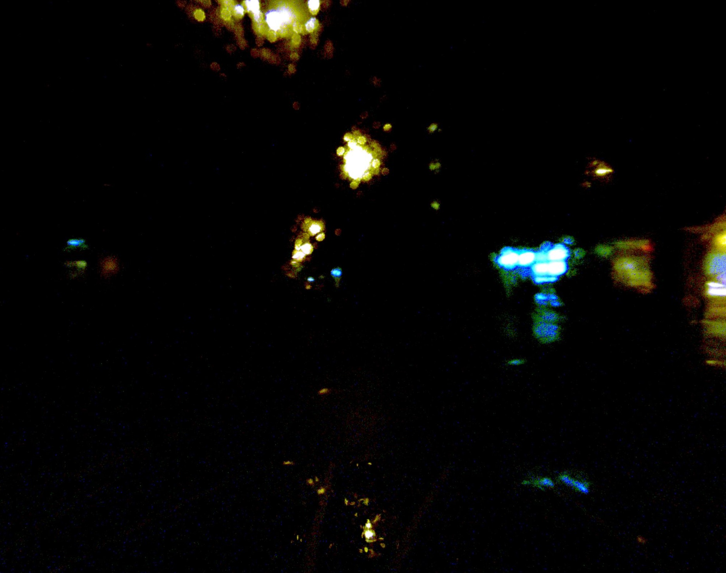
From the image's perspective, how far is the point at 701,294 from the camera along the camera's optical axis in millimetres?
12328

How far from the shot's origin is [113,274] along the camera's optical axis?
14984 mm

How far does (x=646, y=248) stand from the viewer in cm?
1329

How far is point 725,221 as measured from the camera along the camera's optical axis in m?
10.2

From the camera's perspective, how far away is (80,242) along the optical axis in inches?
563

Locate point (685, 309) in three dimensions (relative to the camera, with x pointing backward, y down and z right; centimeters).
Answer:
(-1227, 72, 1014)

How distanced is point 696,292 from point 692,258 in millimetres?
1096

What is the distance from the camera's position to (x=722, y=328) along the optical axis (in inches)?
454

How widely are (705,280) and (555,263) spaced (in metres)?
5.75

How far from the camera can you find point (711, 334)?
10.7m

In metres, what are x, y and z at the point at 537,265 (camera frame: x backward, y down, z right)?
(-18.89, -1.08, 8.69)

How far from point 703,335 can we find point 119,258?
69.2 feet

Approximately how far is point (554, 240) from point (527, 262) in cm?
165

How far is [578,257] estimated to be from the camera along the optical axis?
16.2 metres

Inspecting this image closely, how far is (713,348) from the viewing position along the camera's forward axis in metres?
9.06

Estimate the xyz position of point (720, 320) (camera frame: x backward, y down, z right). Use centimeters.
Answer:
(-1198, 103, 1091)

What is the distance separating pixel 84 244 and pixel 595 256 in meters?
22.1
